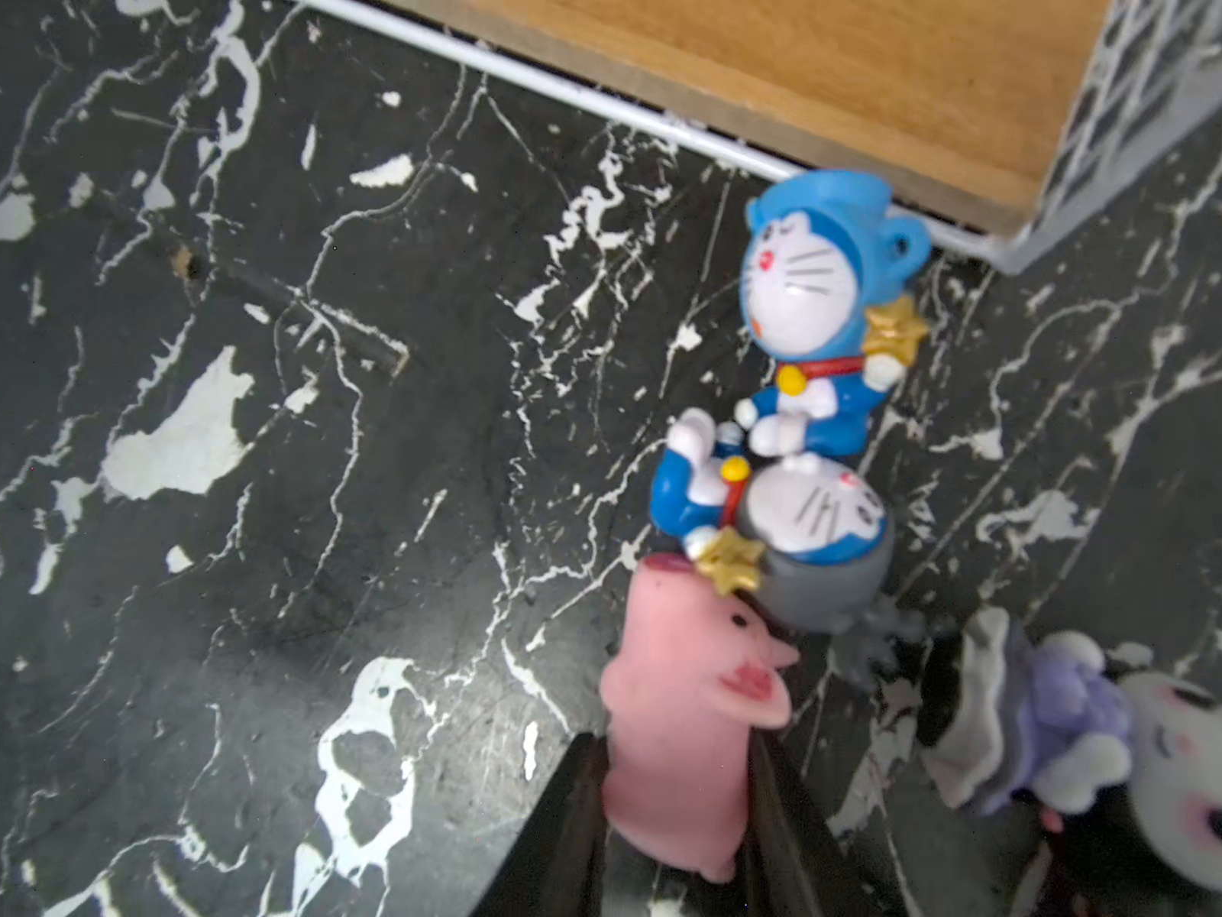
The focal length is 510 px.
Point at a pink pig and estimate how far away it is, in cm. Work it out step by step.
Location: (680, 740)
Edges: (600, 683), (750, 738)
Size in pixels = sqrt((750 - 600)^2 + (738 - 683)^2) = 160 px
Actual size: about 2.4 cm
Distance = focal length * actual size / size in pixels = 510 * 2.4 / 160 = 7.7 cm
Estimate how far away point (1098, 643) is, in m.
0.104
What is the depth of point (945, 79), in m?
0.102
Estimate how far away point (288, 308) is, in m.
0.120
